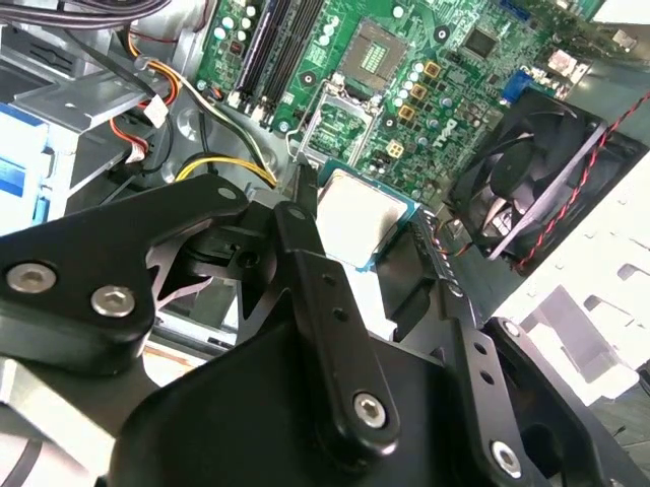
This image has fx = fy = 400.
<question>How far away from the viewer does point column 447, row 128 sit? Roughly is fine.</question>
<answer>The depth of point column 447, row 128 is 0.33 meters.</answer>
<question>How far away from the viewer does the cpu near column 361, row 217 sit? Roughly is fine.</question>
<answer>The depth of the cpu near column 361, row 217 is 0.15 meters.</answer>
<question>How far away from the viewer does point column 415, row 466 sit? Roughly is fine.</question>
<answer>The depth of point column 415, row 466 is 0.07 meters.</answer>
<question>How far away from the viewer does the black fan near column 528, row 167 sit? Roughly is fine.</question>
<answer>The depth of the black fan near column 528, row 167 is 0.24 meters.</answer>
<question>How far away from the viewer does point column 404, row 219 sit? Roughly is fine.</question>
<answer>The depth of point column 404, row 219 is 0.15 meters.</answer>
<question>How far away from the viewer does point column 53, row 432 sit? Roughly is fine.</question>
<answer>The depth of point column 53, row 432 is 0.06 meters.</answer>
